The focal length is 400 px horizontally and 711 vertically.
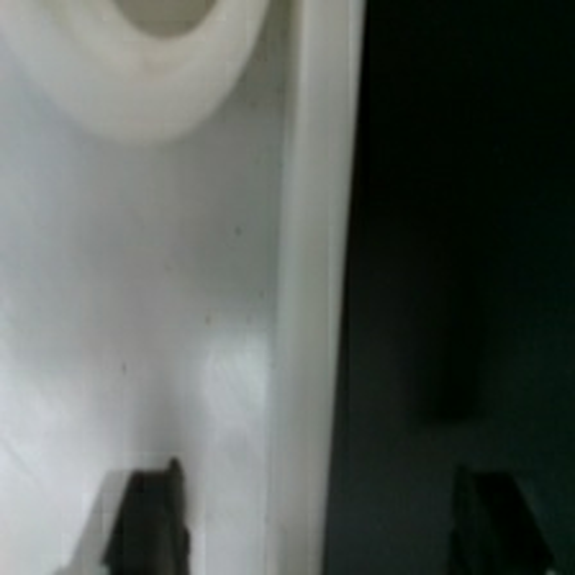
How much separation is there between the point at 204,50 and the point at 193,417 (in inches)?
1.76

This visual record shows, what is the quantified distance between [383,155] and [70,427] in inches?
2.89

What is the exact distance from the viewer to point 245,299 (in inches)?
3.38

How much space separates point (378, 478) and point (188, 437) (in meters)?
0.04

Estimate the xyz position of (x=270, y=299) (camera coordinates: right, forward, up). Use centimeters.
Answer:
(-0.4, 8.3, -0.2)

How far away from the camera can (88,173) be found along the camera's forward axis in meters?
0.08

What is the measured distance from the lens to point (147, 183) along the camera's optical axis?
0.08m

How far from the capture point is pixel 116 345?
86mm

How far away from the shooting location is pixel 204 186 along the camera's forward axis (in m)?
0.08

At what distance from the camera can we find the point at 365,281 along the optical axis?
0.252 feet

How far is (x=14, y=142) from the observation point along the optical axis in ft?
0.25

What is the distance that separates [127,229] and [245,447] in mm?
37

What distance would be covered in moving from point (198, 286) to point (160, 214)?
11 mm

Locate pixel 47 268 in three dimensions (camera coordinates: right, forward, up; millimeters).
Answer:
(-49, 81, 2)

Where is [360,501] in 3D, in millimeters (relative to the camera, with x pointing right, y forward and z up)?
(15, 87, -26)

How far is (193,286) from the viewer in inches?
3.32

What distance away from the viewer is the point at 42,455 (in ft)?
0.29
